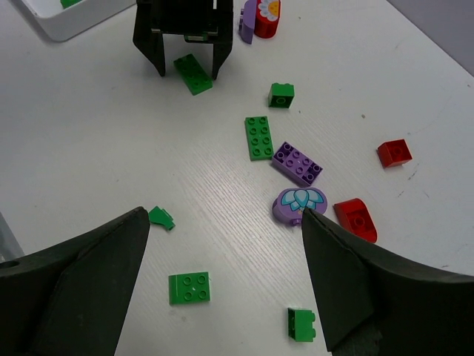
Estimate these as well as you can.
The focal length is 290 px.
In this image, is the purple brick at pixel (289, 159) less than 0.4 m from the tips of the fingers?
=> yes
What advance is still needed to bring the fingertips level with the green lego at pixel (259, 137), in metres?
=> about 0.223 m
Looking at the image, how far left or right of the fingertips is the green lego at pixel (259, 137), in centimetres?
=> 3.6 cm right
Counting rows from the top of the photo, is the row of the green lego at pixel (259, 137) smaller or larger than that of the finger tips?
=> smaller
